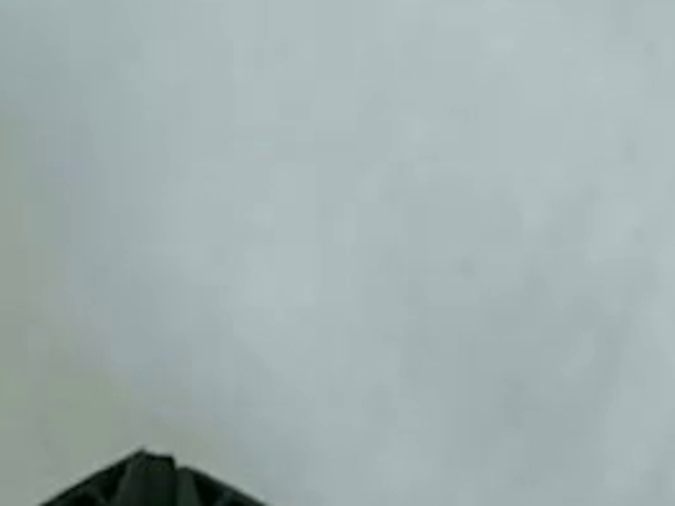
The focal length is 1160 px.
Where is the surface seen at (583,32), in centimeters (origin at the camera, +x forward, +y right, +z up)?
(20.2, 4.1, 3.7)

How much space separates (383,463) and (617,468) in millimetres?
33

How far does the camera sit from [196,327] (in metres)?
0.184

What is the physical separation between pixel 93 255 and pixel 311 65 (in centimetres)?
5.1

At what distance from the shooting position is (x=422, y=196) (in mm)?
191

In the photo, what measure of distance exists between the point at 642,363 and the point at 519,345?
0.058 ft

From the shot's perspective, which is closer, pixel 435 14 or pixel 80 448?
pixel 80 448

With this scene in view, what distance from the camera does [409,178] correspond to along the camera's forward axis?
0.193 m

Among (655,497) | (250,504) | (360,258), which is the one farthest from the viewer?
(360,258)

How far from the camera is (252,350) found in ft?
0.595

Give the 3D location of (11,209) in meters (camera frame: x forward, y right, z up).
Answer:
(0.199, -0.057, 0.008)

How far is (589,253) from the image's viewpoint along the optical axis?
18.3 cm

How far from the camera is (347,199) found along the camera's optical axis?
7.58 inches

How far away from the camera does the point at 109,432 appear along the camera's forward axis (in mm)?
177

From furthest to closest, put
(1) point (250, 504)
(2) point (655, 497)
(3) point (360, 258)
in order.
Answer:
(3) point (360, 258)
(2) point (655, 497)
(1) point (250, 504)

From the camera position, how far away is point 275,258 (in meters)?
0.189

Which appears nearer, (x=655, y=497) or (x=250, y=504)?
(x=250, y=504)

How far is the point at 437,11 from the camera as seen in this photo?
20.8 centimetres

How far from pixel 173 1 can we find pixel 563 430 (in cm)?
10.6

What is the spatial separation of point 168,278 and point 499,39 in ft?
0.229

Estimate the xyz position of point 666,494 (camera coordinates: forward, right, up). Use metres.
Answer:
(0.165, 0.046, -0.034)

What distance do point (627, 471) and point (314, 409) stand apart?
0.046m
